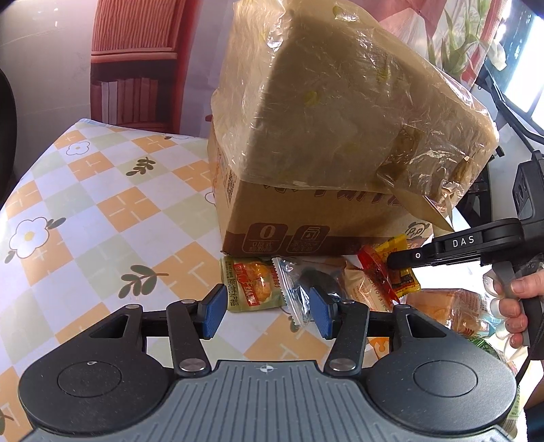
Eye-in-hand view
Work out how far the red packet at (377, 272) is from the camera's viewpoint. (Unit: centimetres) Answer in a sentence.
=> The distance between the lens and the red packet at (377, 272) is 24.3 centimetres.
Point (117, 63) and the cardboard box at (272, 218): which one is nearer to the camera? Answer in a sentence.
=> In the depth comparison of point (117, 63) and the cardboard box at (272, 218), the closer one is the cardboard box at (272, 218).
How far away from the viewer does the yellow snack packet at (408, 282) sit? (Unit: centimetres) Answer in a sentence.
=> Relative to the camera, the yellow snack packet at (408, 282) sits at a depth of 23.5 centimetres.
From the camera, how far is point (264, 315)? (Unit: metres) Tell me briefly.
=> Point (264, 315) lies at roughly 0.213 metres from the camera.
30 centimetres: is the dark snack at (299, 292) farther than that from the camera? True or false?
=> False
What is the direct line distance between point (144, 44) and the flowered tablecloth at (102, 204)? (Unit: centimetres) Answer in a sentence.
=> The 3D distance between point (144, 44) and the flowered tablecloth at (102, 204) comes to 34.6 centimetres.
